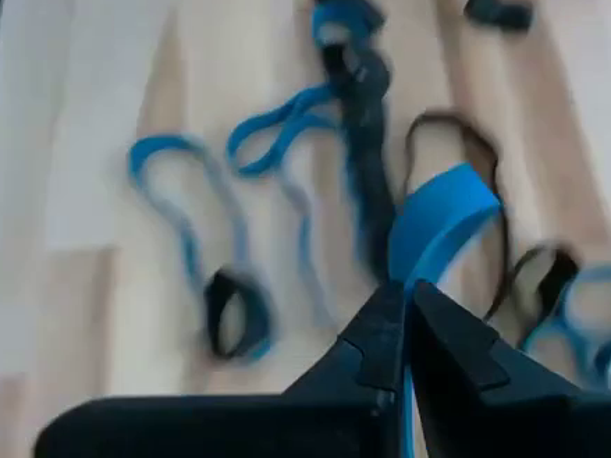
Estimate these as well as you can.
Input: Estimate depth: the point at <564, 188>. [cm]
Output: 27 cm
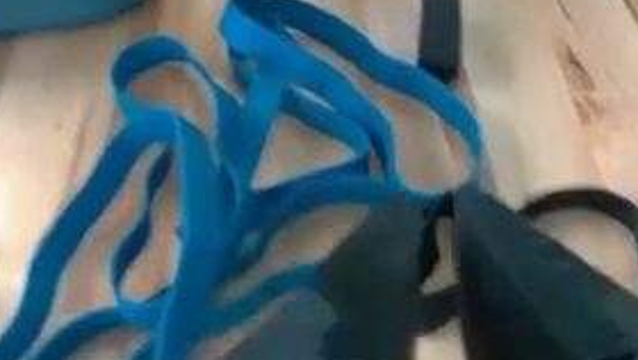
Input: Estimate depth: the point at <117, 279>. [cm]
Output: 27 cm
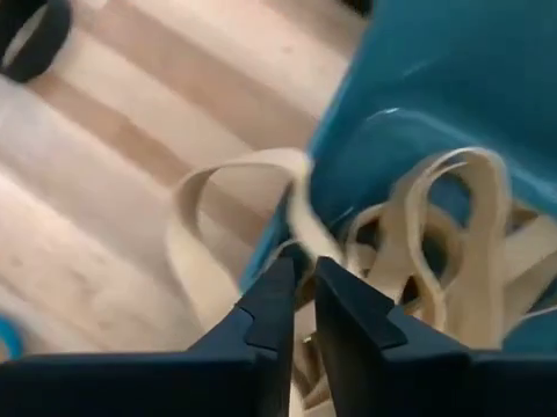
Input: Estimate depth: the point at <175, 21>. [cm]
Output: 20 cm
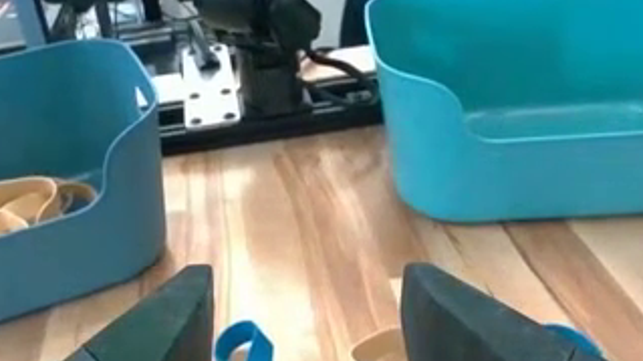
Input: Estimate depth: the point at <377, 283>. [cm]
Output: 42 cm
